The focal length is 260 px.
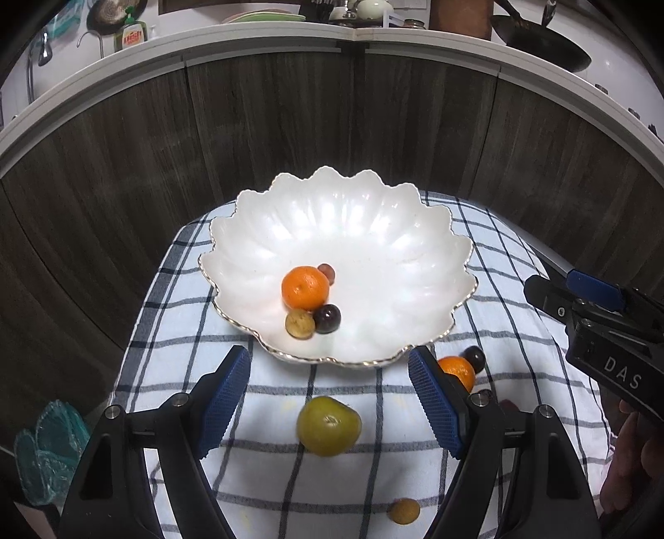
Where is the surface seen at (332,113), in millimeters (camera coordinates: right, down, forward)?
(12, -452, 574)

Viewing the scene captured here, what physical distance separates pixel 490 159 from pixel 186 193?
2.116 ft

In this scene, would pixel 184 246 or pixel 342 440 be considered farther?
pixel 184 246

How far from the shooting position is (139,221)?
1.269 ft

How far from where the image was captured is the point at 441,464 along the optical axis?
0.16 meters

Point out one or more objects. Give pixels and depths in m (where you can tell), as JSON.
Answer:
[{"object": "dark plum", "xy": [327, 318], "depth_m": 0.228}, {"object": "small yellow fruit", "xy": [404, 511]}, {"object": "white scalloped bowl", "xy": [373, 231], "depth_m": 0.339}, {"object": "green fruit", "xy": [328, 425], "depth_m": 0.152}, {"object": "yellowish fruit", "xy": [299, 324], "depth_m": 0.216}]

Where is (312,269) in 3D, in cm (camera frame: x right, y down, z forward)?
(-1.5, -1.2, 24.3)

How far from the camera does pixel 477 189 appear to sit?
0.49 meters

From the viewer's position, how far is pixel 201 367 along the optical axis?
0.22m

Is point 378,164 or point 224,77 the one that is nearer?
point 224,77

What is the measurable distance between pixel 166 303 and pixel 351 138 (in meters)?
0.67

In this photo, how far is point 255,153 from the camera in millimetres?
501

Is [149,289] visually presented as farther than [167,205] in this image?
No

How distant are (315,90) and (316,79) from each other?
30 millimetres

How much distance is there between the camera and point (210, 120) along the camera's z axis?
379 mm

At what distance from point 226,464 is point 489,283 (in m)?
0.35

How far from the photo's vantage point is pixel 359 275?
0.958 feet

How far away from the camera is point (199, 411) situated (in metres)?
0.07
